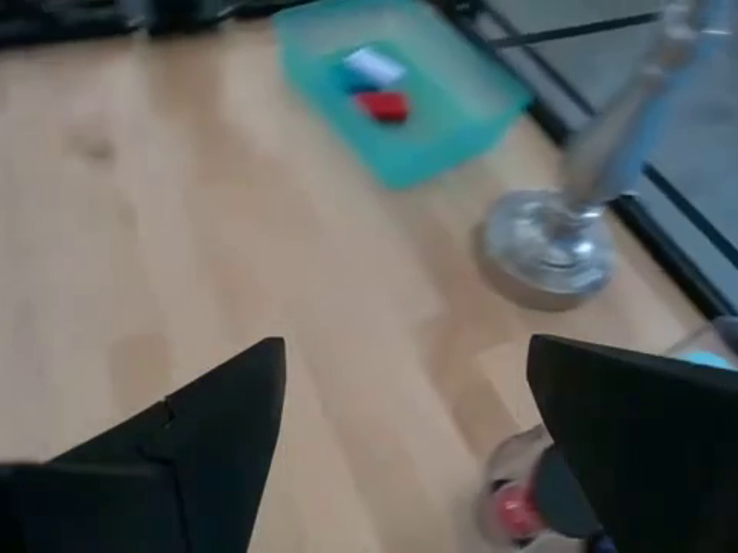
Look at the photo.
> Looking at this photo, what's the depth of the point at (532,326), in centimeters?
Roughly 46.2 centimeters.
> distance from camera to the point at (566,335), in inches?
Roughly 18.2 inches.
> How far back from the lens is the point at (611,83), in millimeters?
Roughly 2240 millimeters.
